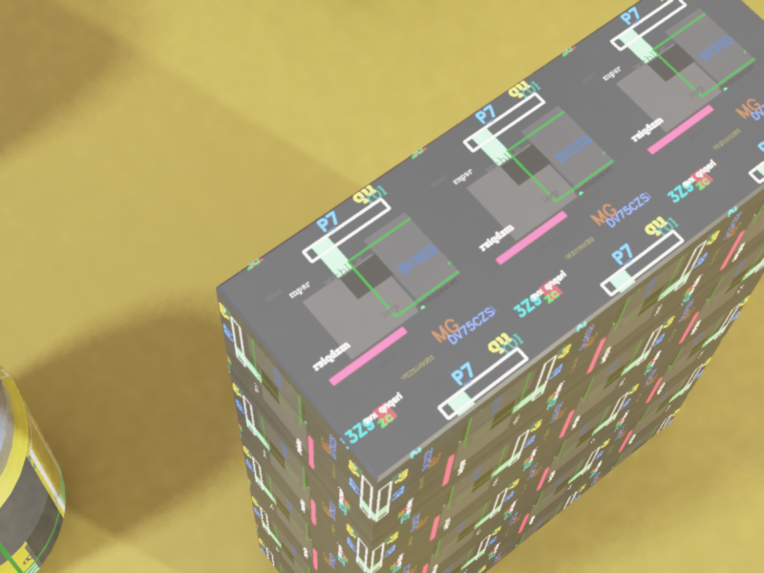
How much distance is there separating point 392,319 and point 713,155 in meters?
0.094

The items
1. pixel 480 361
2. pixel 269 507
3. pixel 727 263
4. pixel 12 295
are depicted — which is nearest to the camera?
pixel 480 361

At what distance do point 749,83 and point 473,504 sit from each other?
0.472ft

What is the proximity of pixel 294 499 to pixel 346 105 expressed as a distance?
0.856ft

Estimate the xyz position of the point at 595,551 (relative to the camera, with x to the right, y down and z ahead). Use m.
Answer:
(0.083, 0.103, 0.537)

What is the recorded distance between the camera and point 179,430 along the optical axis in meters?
0.553

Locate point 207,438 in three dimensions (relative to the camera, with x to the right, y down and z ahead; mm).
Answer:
(-70, 61, 552)

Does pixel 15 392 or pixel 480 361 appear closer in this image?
pixel 480 361

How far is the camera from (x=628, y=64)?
14.19 inches

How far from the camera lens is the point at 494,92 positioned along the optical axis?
2.069 ft

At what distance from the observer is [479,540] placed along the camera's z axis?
0.463m

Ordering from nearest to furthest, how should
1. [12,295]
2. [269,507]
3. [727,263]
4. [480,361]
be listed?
[480,361] < [727,263] < [269,507] < [12,295]

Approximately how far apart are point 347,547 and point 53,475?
0.170m

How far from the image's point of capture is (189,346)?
22.42 inches

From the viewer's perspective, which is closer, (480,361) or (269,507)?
(480,361)

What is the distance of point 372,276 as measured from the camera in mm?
330

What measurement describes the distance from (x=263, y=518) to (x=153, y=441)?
8.8 cm

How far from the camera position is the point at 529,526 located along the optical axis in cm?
51.7

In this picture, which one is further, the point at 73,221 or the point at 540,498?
the point at 73,221

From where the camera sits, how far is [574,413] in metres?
0.405

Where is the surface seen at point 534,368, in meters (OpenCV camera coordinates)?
(0.036, 0.019, 0.326)

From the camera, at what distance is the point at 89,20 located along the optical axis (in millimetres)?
641

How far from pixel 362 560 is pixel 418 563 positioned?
0.157 ft
